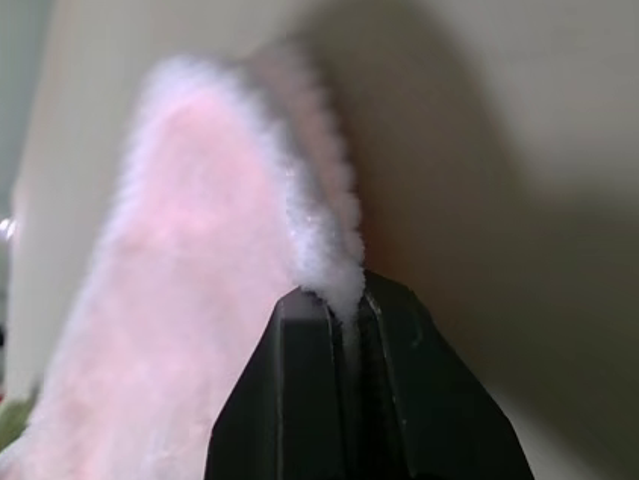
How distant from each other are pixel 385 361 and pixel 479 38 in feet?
0.173

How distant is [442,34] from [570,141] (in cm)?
3.0

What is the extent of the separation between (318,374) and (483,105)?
0.049 metres

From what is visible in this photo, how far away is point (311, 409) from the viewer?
0.208 ft

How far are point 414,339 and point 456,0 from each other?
5.6 centimetres

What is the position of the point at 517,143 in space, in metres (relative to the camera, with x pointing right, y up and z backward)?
(0.028, 0.014, -0.086)

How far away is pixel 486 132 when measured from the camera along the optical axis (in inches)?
3.55

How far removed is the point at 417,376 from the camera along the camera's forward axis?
6.8cm

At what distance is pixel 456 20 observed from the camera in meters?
0.096

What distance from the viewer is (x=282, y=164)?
95 millimetres

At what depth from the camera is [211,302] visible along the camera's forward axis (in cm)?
13.3

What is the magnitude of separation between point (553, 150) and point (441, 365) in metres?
0.034

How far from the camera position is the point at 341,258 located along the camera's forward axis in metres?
0.085

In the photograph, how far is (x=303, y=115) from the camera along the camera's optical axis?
0.342 ft

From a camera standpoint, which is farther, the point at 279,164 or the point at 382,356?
the point at 279,164

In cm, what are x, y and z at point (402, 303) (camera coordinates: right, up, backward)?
(1.1, -0.8, -7.8)

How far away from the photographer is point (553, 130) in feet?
0.268

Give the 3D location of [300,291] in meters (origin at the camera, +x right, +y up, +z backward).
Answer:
(-0.003, -0.007, -0.083)
